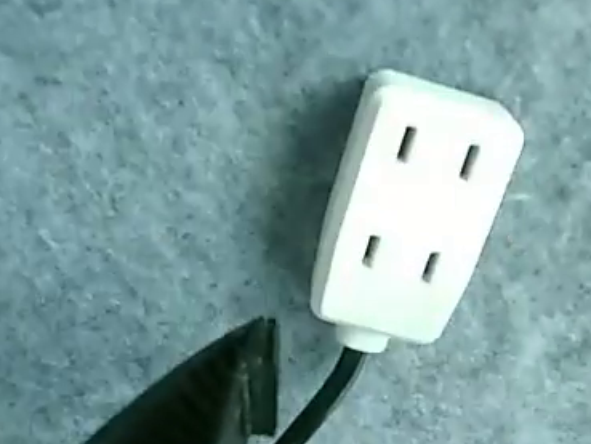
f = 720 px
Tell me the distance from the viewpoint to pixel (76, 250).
about 0.156 m
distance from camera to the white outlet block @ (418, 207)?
about 0.135 m
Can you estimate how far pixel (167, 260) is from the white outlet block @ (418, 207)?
about 0.057 m
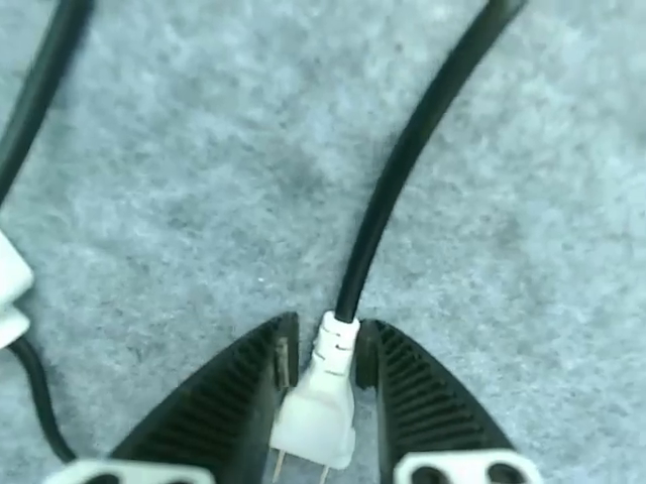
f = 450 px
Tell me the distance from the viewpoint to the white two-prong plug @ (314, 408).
about 0.115 m
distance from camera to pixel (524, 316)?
about 0.114 m
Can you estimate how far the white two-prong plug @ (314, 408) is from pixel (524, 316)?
about 0.058 m
